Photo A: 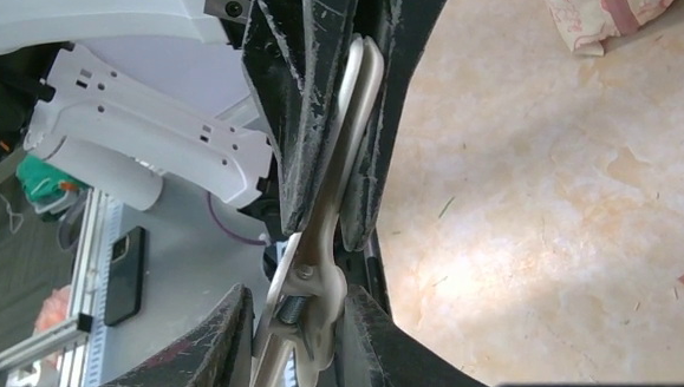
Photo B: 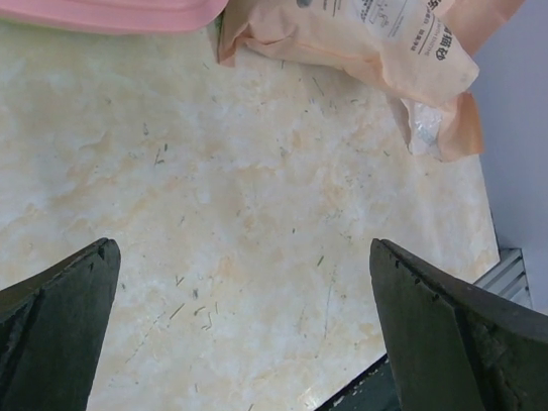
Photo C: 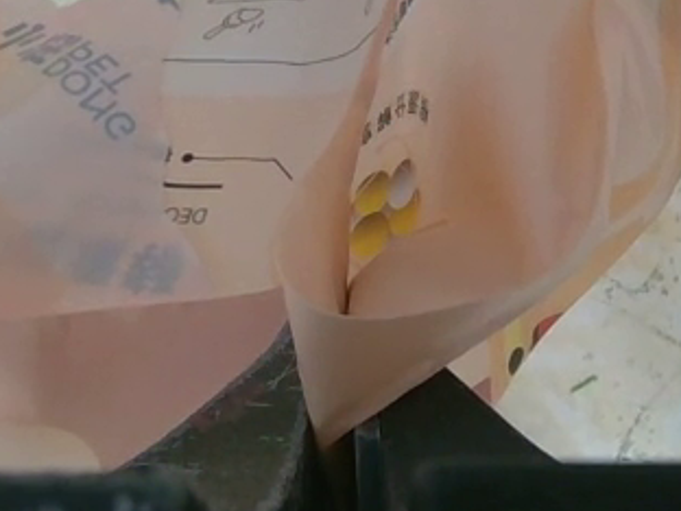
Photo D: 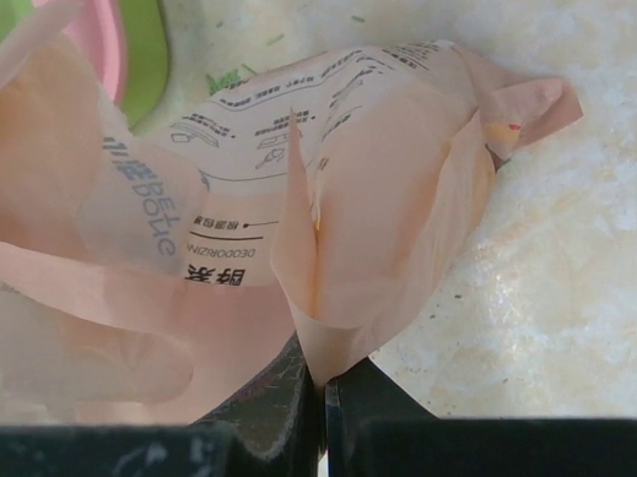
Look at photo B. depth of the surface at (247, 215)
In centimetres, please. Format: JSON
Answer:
{"estimate_cm": 41.9}
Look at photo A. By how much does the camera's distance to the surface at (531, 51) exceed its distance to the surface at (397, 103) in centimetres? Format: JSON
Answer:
{"estimate_cm": 43.3}
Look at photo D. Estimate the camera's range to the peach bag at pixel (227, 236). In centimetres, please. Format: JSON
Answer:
{"estimate_cm": 19.3}
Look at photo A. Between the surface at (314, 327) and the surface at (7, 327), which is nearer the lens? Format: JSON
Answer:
{"estimate": "surface at (314, 327)"}
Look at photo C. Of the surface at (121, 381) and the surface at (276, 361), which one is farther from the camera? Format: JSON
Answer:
{"estimate": "surface at (121, 381)"}
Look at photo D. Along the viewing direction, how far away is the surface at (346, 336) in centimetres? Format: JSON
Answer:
{"estimate_cm": 10.9}
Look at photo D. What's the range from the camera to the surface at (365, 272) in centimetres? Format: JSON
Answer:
{"estimate_cm": 13.3}
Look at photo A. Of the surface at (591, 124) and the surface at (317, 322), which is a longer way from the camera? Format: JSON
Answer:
{"estimate": "surface at (591, 124)"}
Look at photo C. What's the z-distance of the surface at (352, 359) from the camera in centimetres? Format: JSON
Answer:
{"estimate_cm": 9.4}
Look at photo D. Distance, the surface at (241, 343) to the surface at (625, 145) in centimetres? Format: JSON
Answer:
{"estimate_cm": 24.3}
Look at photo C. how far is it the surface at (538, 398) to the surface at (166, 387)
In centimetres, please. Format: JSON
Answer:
{"estimate_cm": 26.8}
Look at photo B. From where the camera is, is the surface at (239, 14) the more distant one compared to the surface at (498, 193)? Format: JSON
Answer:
{"estimate": false}
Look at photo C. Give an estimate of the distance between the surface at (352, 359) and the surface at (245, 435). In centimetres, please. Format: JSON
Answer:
{"estimate_cm": 1.4}
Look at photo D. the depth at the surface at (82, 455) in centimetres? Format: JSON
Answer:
{"estimate_cm": 3.3}
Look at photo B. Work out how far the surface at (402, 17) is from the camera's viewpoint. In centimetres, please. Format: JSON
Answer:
{"estimate_cm": 41.9}
